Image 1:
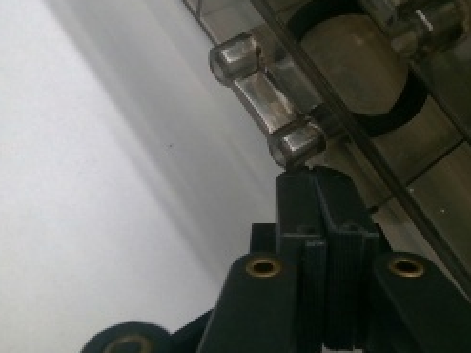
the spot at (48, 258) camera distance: 5.2 inches
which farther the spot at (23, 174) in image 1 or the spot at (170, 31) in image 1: The spot at (170, 31) in image 1
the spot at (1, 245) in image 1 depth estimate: 5.2 inches
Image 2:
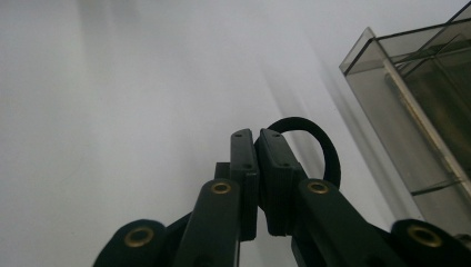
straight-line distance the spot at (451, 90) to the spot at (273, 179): 5.8 inches
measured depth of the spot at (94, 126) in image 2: 5.6 inches
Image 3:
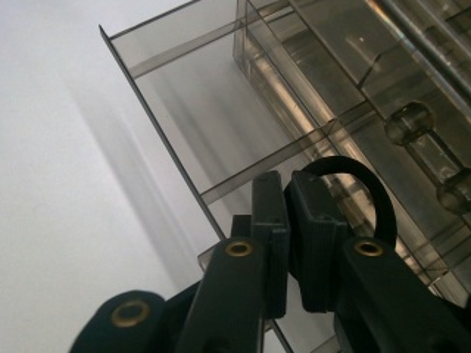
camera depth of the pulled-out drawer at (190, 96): 7.6 inches
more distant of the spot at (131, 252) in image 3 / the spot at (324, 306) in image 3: The spot at (131, 252) in image 3
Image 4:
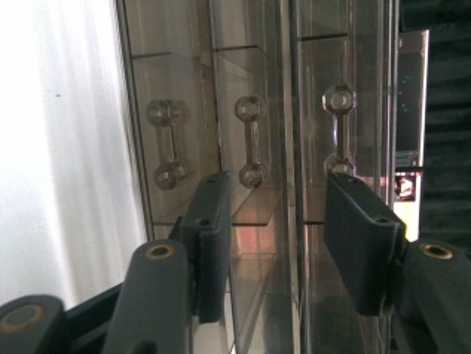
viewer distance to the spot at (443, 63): 64.1 inches
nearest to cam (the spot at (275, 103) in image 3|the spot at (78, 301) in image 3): The spot at (78, 301) in image 3
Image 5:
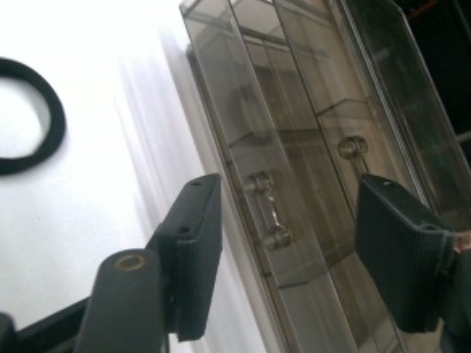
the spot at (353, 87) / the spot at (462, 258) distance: 4.5 inches
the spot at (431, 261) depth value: 2.6 inches
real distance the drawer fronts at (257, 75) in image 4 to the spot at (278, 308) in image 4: 3.7 inches
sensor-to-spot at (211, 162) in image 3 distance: 7.1 inches
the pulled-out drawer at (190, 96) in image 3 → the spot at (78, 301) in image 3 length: 4.8 inches
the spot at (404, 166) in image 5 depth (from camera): 5.9 inches
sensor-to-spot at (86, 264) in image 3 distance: 6.3 inches
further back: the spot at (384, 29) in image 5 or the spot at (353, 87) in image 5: The spot at (384, 29) in image 5
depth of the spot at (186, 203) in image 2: 5.1 inches
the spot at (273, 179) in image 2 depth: 2.9 inches
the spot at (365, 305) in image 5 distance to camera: 6.3 inches
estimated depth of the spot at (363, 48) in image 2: 4.8 inches
